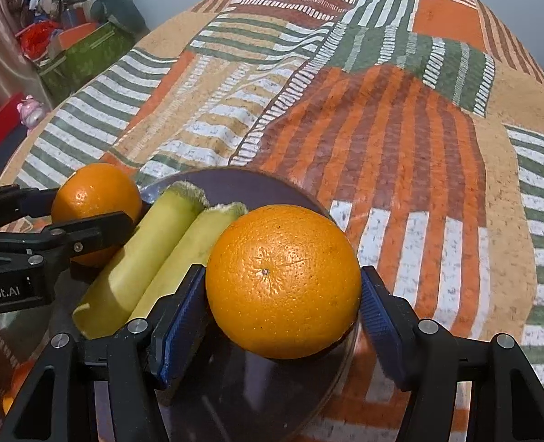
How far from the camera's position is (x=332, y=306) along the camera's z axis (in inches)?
3.70

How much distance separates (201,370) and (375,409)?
0.278ft

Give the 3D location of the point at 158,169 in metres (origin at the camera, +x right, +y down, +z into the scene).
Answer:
(-0.092, -0.040, 0.213)

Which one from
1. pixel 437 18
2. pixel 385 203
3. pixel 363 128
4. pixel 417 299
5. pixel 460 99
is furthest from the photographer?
pixel 437 18

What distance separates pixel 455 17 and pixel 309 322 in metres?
0.483

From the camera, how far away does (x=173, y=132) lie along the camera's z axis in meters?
0.264

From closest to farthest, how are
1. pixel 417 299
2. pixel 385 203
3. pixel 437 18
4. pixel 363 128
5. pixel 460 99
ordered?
pixel 417 299
pixel 385 203
pixel 363 128
pixel 460 99
pixel 437 18

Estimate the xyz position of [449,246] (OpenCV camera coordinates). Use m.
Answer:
(0.098, 0.015, 0.133)

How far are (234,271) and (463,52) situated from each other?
1.109 ft

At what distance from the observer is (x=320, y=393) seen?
0.326 ft

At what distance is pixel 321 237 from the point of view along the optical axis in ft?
0.335

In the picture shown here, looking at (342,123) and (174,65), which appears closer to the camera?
(342,123)

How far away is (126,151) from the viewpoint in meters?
0.255

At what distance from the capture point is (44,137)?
0.266 m

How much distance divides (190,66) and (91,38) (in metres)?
1.227

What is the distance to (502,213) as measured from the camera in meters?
0.134

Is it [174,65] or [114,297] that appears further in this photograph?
[174,65]

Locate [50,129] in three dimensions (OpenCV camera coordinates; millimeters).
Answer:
(-293, -114, 270)

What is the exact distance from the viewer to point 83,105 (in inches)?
11.37

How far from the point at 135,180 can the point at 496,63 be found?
1.362 ft

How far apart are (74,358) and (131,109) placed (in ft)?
1.065

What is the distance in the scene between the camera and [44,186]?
0.847 ft

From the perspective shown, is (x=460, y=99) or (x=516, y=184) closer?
(x=516, y=184)
